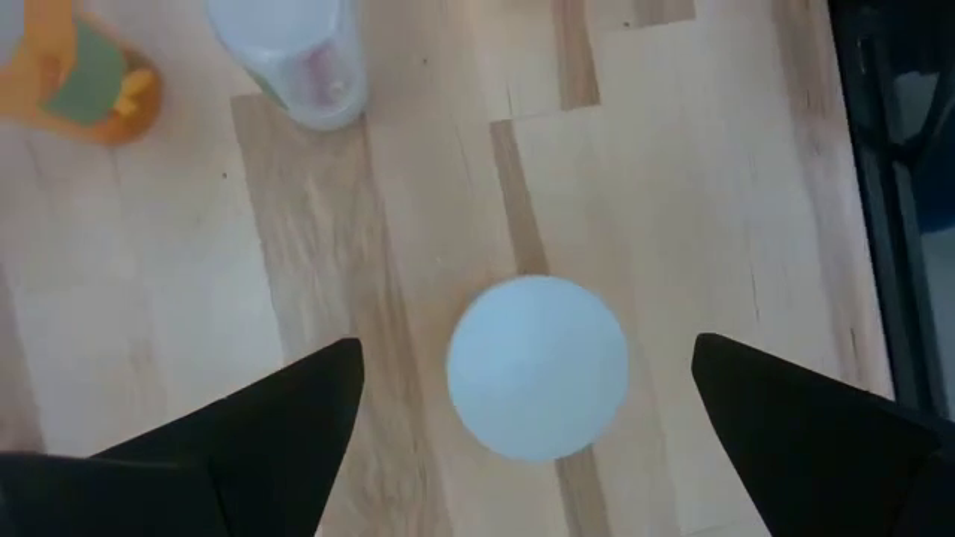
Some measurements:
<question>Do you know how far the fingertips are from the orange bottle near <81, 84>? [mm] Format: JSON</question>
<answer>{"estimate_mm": 146}</answer>
